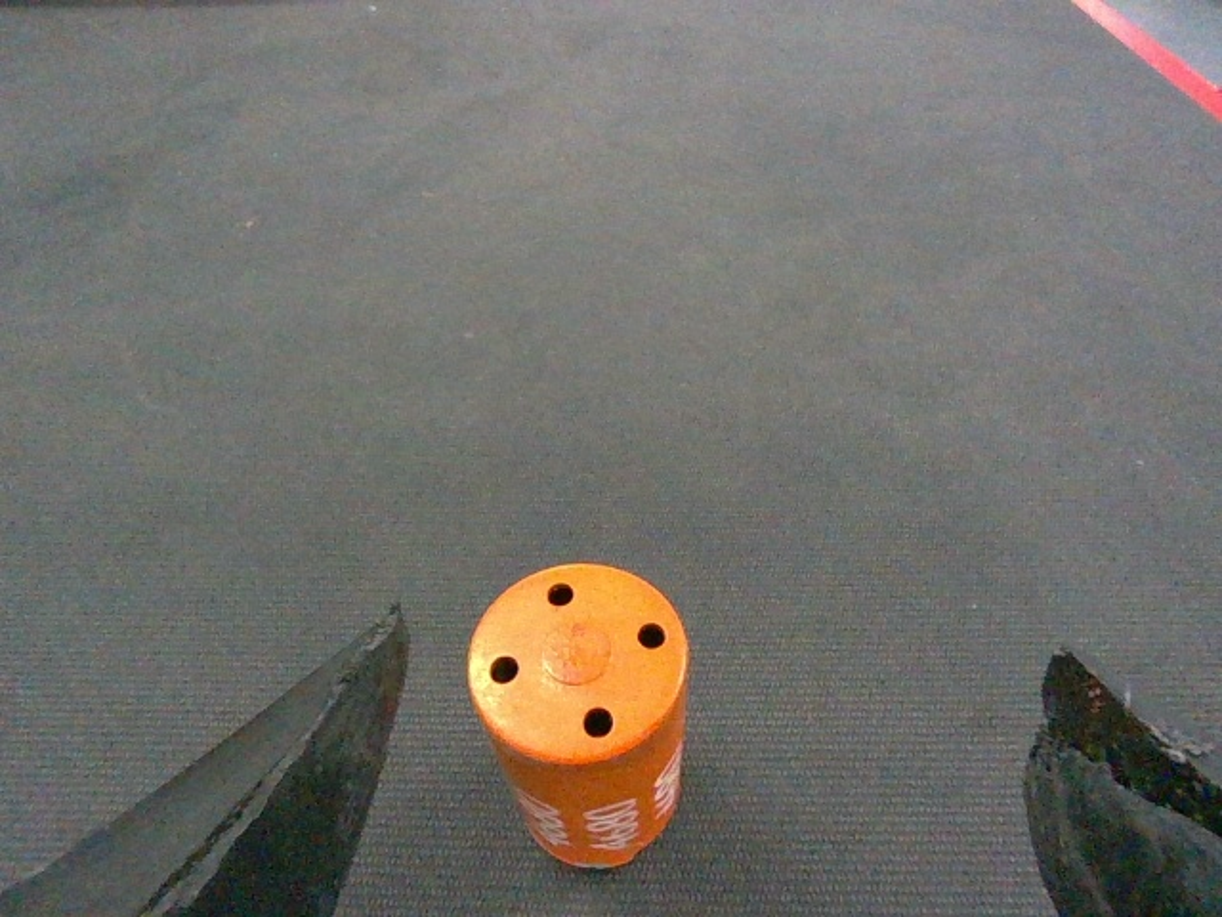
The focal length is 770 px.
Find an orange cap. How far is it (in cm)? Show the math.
Location: (579, 654)
Edges: (480, 715), (684, 715)
Apparent size = 684 - 480 = 204 px
Physical size ~ 4.0 cm
Depth = focal length * physical size / apparent size = 770 * 4.0 / 204 = 15.1 cm
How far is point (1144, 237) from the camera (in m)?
0.426
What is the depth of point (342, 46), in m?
0.680
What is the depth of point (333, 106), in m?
0.582
